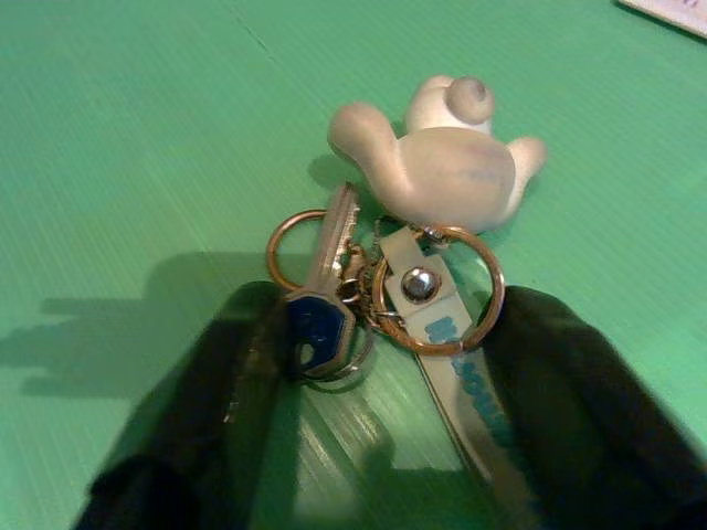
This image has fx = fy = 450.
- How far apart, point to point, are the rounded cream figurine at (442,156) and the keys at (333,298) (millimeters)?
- around 38 millimeters
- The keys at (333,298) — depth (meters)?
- around 0.099 meters
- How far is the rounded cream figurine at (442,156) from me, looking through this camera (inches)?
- around 3.7 inches
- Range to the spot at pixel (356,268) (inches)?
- around 4.1 inches
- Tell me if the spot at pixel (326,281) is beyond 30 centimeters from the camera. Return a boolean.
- false
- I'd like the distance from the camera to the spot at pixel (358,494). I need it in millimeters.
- around 90 millimeters
